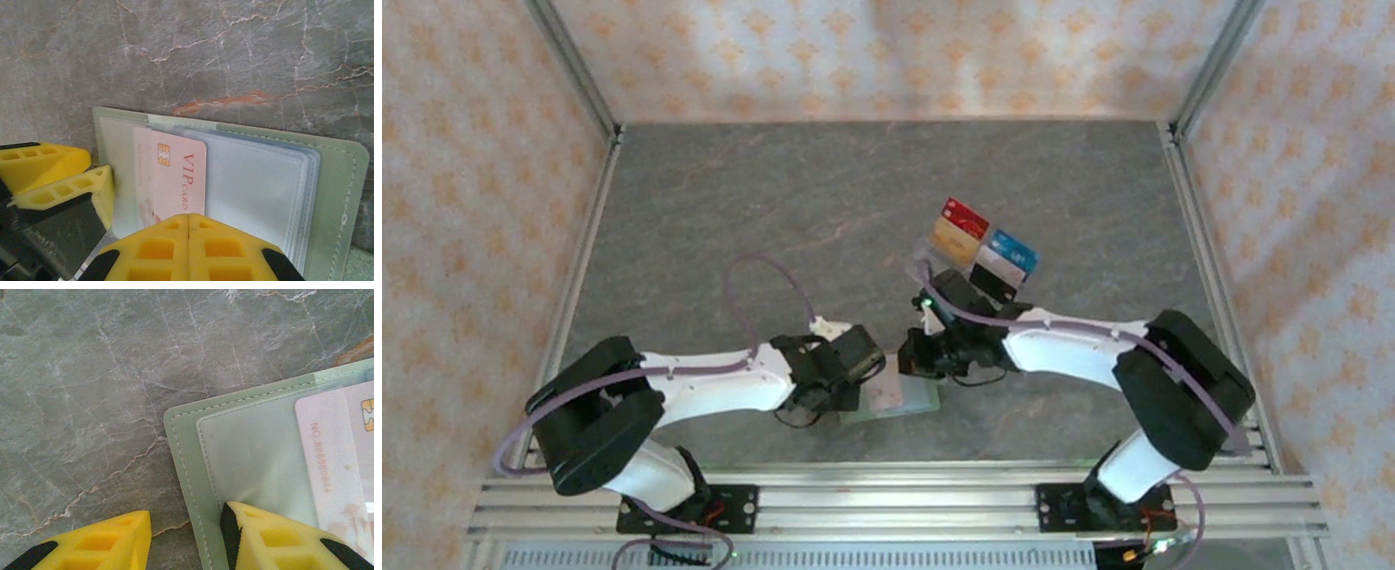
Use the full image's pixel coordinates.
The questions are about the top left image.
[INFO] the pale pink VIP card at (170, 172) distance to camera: 12.7 cm.
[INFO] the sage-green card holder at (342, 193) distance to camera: 8.6 cm.
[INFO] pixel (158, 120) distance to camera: 12.9 cm.
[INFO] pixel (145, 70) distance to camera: 13.1 cm.
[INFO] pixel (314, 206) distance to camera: 9.3 cm.
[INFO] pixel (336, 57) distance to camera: 7.8 cm.
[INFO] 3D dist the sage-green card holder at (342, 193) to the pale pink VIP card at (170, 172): 8.0 cm.
